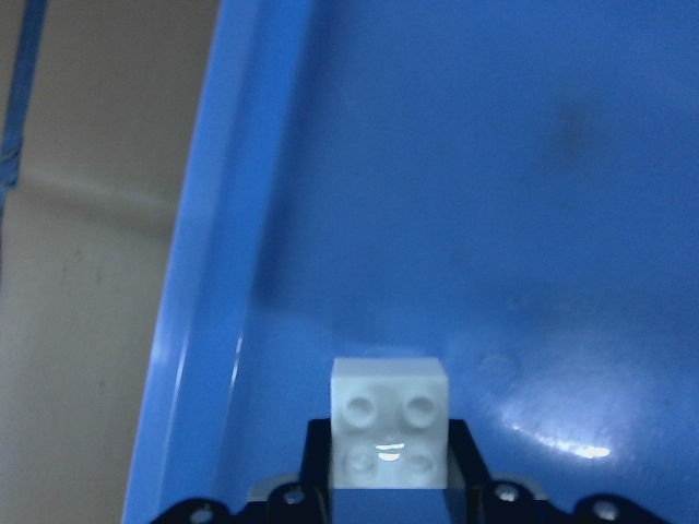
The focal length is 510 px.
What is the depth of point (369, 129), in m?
0.199
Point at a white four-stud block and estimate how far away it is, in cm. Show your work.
Position in the image: (389, 423)
Opposite edges: (389, 359), (389, 487)
Span in pixels = 487 − 359 = 128 px
Real span ≈ 3.6 cm
Distance = focal length × real span / span in pixels = 510 × 3.6 / 128 = 14.3 cm
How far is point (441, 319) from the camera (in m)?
0.203
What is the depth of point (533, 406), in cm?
20.2
